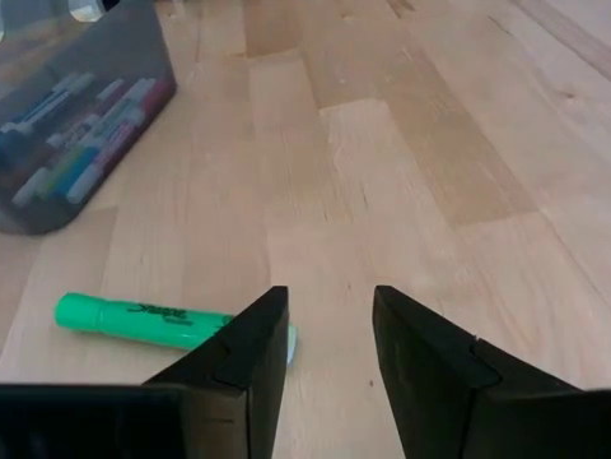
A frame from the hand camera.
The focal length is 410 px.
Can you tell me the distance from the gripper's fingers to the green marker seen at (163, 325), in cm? Straight-line range from the fingertips to the green marker seen at (163, 325): 10.0 centimetres.
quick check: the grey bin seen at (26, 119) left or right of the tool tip The lateral correction needed for the grey bin seen at (26, 119) is to the left.
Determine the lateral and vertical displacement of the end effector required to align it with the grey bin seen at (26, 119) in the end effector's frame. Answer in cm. To line the gripper up with the grey bin seen at (26, 119) in its own frame, it should move 15.8 centimetres to the left and 3.8 centimetres up.
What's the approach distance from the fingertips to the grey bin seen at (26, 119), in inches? Along where the gripper points, the separation between its tips and the grey bin seen at (26, 119) is 5.2 inches.
